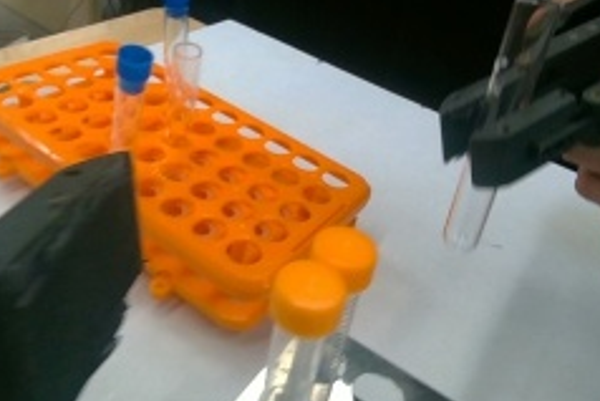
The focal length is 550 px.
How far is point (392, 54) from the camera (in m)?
1.187
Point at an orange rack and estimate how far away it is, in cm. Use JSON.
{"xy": [240, 190], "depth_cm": 30.9}
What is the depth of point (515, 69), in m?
0.179
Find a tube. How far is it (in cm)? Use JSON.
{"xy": [538, 11], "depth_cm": 17.0}
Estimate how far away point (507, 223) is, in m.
0.413
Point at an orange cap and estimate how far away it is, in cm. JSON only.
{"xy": [311, 288], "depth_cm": 15.1}
